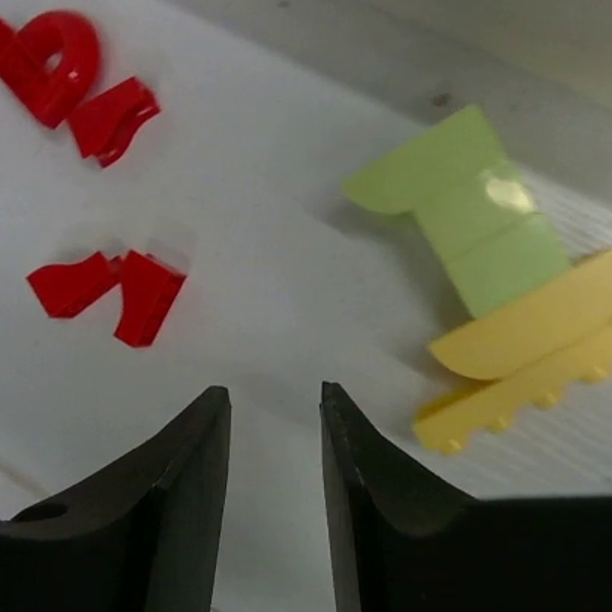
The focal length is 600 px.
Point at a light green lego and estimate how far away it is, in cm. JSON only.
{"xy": [453, 177], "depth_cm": 17.5}
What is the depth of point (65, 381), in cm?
23.8
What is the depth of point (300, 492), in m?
0.218
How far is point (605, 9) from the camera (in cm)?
14.1
